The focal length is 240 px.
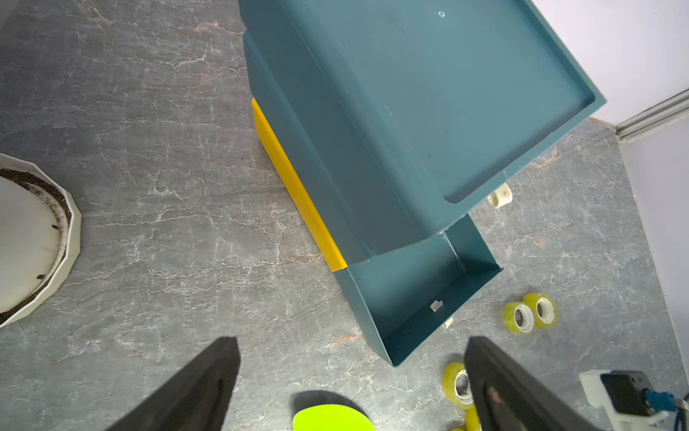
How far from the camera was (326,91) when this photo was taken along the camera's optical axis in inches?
5.04

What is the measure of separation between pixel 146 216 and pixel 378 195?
0.284 metres

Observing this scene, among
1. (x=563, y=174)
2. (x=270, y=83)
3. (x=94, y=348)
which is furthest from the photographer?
(x=563, y=174)

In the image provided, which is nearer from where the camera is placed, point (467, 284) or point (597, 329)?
point (467, 284)

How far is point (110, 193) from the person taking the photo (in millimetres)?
270

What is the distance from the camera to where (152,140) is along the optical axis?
296mm

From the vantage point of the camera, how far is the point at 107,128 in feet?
0.939

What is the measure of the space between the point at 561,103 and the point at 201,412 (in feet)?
0.794

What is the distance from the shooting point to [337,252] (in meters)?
0.244

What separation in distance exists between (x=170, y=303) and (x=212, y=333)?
0.175 feet

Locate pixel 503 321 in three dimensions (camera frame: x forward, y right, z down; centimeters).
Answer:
(36.4, 23.5, 15.4)

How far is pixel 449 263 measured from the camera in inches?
14.18

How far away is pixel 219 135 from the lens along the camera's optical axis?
0.321 meters

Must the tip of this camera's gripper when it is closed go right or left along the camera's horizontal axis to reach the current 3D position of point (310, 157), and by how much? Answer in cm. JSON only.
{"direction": "left", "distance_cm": 2.8}

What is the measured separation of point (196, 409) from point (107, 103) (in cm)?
37.8

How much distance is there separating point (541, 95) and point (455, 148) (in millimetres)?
90

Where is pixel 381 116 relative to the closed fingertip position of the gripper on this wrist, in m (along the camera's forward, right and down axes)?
(0.018, 0.016, -0.092)

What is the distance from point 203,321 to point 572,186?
26.59 inches

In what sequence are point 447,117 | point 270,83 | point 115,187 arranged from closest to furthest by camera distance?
point 447,117
point 270,83
point 115,187

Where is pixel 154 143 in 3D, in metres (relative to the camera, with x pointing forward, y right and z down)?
(0.296, -0.238, -0.079)

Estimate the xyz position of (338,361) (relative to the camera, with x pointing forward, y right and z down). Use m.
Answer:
(0.287, -0.011, 0.166)

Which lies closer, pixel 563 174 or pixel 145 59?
pixel 145 59

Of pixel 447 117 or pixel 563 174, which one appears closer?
pixel 447 117

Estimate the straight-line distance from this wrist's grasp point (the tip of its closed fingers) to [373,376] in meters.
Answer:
0.242

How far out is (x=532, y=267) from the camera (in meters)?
0.407

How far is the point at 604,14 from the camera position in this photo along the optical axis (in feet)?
1.350

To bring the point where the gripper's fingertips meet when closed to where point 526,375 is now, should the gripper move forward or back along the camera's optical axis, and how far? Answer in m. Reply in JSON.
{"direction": "back", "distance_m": 0.023}
